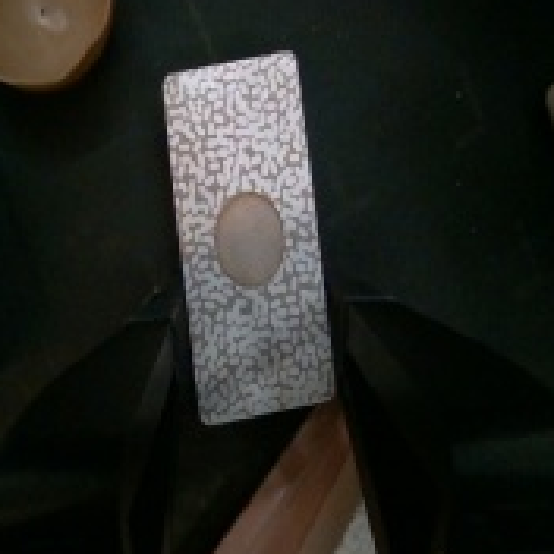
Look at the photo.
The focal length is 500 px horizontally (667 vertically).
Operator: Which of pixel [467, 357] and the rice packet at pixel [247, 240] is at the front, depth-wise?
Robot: pixel [467, 357]
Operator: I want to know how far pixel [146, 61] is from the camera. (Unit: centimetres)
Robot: 14.5
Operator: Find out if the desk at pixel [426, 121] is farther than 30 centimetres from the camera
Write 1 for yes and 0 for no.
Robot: 0
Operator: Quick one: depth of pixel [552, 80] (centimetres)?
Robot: 16.5
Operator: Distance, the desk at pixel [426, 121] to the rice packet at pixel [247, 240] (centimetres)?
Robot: 7.2
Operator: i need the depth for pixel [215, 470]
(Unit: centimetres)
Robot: 15.1
